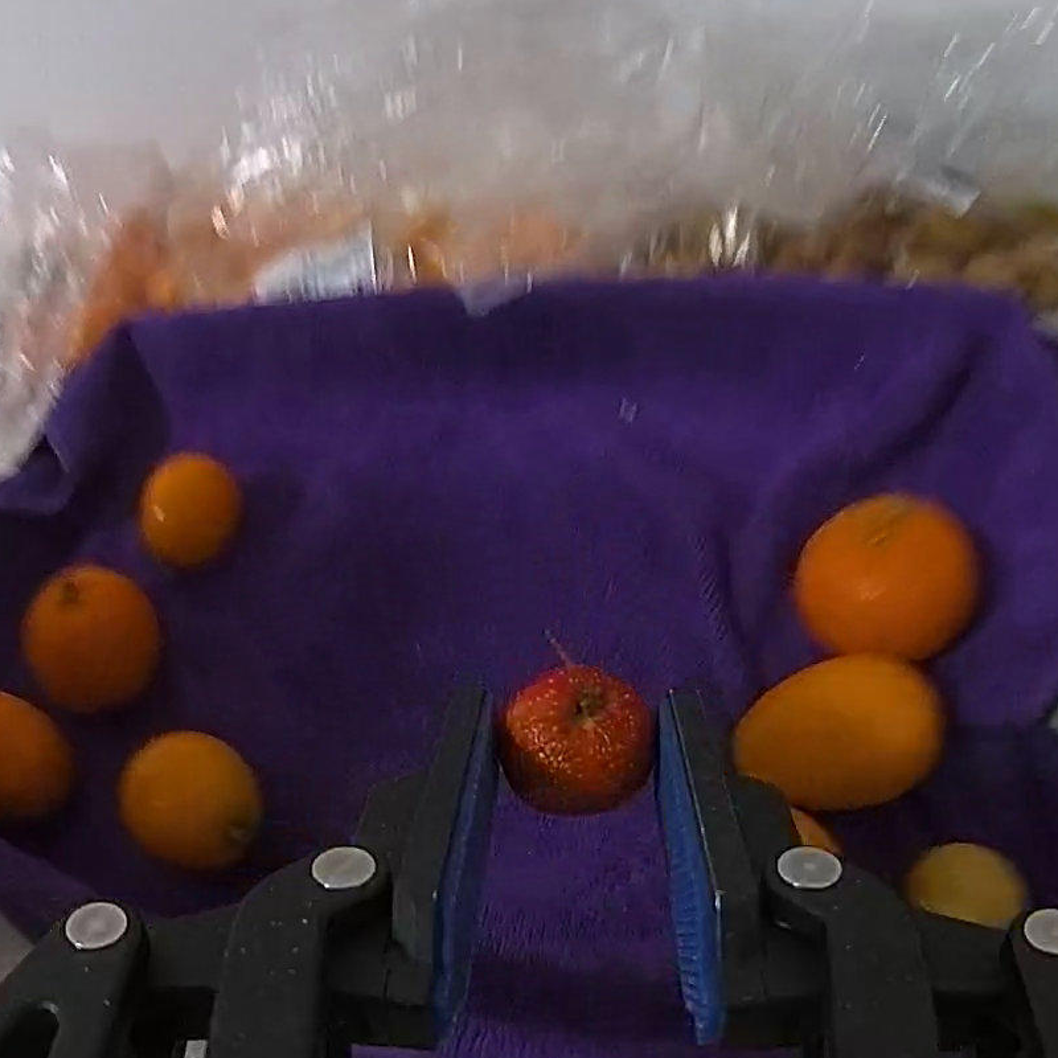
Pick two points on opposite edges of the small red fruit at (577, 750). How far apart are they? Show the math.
Actual span ≈ 2.2 cm
Edge pixels: (572, 662), (581, 813)
Apparent span = √((581 − 572)² + (813 − 662)²) = 151 px
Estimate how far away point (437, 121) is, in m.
0.28
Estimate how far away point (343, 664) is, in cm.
20.4
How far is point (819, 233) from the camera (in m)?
0.24
